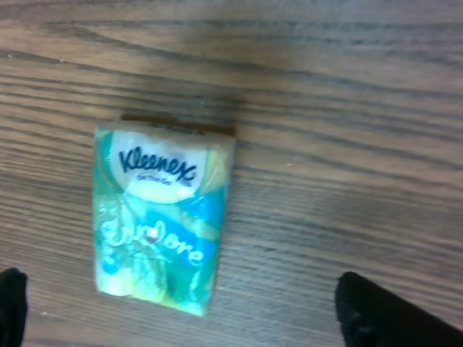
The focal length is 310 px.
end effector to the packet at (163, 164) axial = 3.2 cm
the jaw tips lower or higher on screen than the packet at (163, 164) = lower
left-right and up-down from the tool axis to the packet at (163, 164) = left: 0.9 cm, up: 2.7 cm
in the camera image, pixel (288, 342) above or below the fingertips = below
